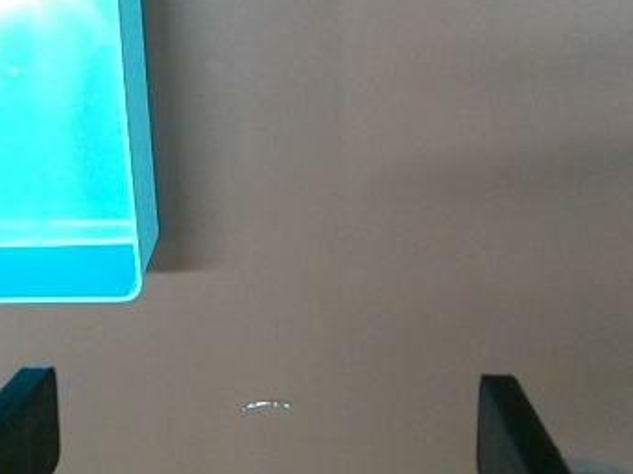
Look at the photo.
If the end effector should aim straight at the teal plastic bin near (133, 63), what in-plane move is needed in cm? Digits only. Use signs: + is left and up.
(+12.6, +9.0)
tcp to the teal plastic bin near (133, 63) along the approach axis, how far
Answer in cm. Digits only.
38.5
